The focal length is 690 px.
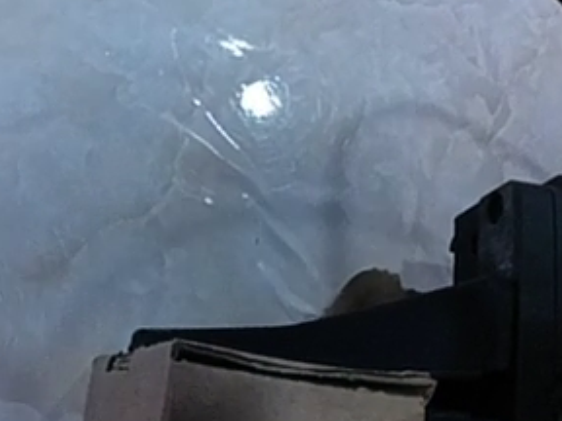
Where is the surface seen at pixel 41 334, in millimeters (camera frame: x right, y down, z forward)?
(-67, 36, 184)

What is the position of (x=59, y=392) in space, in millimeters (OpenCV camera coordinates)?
(-61, 52, 182)

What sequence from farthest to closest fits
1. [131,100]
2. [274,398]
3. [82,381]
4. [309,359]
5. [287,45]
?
[287,45] > [131,100] > [82,381] > [309,359] > [274,398]

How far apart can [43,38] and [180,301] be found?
93 millimetres

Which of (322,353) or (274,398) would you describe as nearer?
(274,398)

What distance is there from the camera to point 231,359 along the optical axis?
4.45 inches

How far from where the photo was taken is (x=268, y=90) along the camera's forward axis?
0.757ft

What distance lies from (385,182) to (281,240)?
0.150 ft

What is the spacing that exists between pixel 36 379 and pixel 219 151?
0.297 ft

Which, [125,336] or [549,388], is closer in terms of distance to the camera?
[549,388]

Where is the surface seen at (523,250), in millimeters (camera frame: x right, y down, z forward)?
(50, 9, 136)

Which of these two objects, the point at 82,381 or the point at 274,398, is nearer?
the point at 274,398

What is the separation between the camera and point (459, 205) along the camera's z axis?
0.25 metres

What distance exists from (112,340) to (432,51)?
16.4 cm

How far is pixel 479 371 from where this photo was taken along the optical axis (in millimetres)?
129

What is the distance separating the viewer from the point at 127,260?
19.9cm

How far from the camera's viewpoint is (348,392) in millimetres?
118

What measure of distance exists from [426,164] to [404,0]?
2.72 inches

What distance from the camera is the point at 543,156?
10.75 inches

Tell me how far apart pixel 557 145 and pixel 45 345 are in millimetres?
216

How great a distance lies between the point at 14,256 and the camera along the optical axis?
187 mm

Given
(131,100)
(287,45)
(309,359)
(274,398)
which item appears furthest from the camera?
(287,45)

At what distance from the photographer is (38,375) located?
18.1 centimetres
